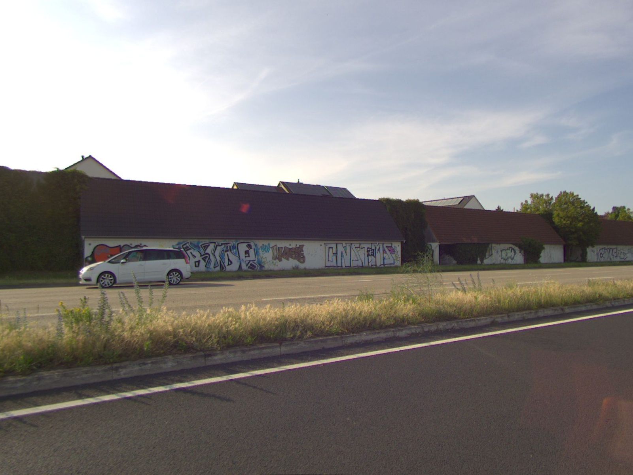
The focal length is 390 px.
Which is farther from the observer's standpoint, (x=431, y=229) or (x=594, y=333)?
(x=431, y=229)

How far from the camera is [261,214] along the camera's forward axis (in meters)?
31.8

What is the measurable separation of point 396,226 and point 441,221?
5.70 meters

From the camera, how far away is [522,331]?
21.6 feet

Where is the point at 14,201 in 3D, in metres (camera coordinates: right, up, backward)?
(-19.13, 2.17, -24.17)

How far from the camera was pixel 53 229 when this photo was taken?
2516 cm

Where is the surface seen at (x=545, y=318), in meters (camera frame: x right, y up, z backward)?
(4.49, -1.52, -7.76)

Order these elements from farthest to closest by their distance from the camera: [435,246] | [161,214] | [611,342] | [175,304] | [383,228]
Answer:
1. [435,246]
2. [383,228]
3. [161,214]
4. [175,304]
5. [611,342]

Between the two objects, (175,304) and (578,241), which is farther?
(578,241)

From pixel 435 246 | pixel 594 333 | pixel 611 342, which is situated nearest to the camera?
pixel 611 342

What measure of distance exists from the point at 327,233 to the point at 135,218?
15273 mm

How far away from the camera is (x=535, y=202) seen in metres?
58.4

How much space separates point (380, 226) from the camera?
3781 cm

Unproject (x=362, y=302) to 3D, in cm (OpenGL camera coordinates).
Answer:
(82, -111, -695)

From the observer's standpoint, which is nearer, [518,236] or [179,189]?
[179,189]

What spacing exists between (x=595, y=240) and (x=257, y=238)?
2116 inches

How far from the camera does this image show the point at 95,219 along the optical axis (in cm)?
2490

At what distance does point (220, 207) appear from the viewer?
99.7ft

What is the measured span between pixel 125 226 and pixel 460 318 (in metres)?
24.0

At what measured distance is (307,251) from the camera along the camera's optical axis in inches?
1295

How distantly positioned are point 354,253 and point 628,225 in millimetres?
60286

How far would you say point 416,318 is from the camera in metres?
6.78

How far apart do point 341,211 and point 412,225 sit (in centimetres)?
988
